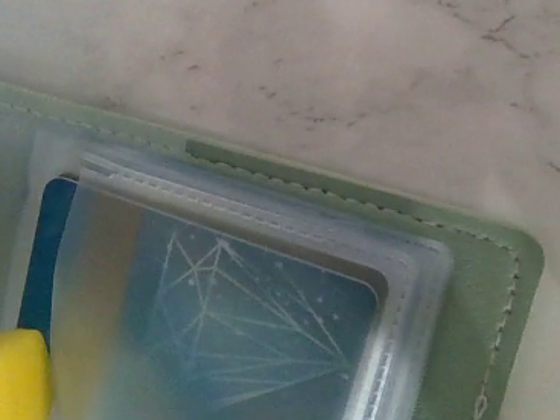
Prompt: How far off is the card holder near <474, 315> from the hand's fingertips?
A) 0.046m B) 0.021m
Response: B) 0.021m

Prompt: How far off is the teal card near <222, 334> from the hand's fingertips, in metres?
Response: 0.020m

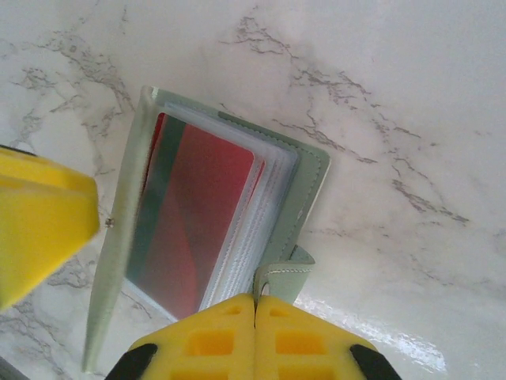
Prompt: How far off is the card holder near <308, 178> from the hand's fingertips?
A) 0.109m B) 0.064m C) 0.037m
Response: B) 0.064m

